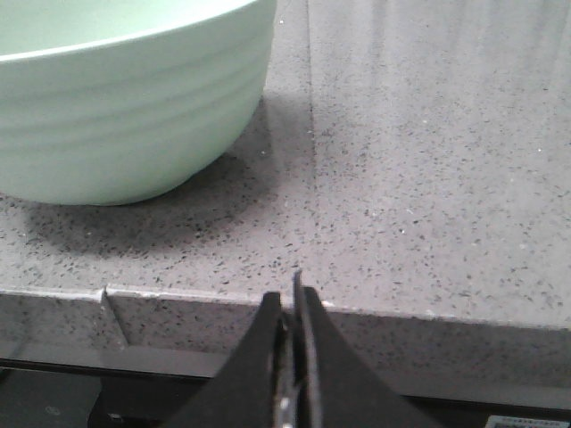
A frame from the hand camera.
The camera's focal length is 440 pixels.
Which way and how far, horizontally and vertically, to line the fingers up with the bowl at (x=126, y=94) in cm? Use a full sentence. -> To point right at the bowl, I need to shift 6.0 centimeters left and 5.2 centimeters up.
How much reach is still needed along the approach axis to get level with the bowl in cm? Use a full sentence. -> Along the gripper's pointing direction, the bowl lies ahead of the fingertips by 6.4 centimeters.
